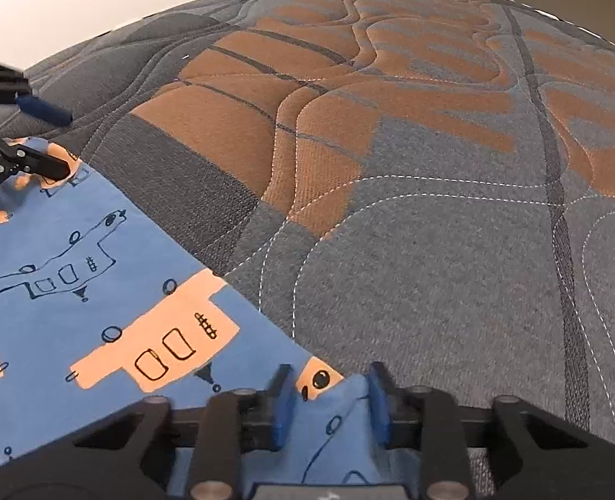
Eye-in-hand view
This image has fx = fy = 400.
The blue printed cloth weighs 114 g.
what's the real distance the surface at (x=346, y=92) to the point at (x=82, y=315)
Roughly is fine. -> 0.32 m
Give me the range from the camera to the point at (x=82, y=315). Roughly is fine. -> 0.19 m
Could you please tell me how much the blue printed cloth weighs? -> 114 g
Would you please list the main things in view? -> Blue printed cloth, quilted cover, dark gripper parts
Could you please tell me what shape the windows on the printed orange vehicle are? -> Rounded rectangles
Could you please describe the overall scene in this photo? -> A blue cloth printed with orange and blue cartoon vehicles lies over a quilted grey and orange-brown cover. Dark gripper fingers hold the cloth at the bottom of the view, and another dark gripper-like tool touches it at the left. A pale surface shows in the upper left corner.
